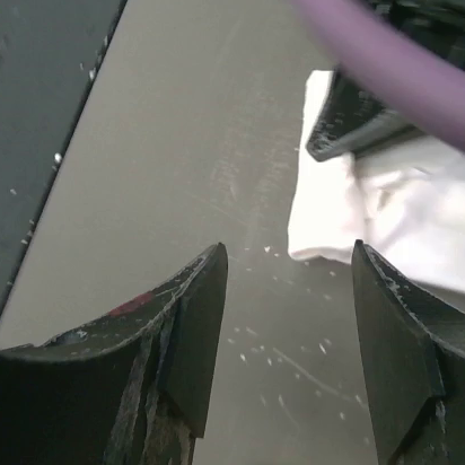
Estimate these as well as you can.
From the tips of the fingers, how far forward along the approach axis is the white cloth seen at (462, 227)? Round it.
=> Around 5 cm to go.
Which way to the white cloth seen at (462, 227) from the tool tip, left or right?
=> Right, no doubt.
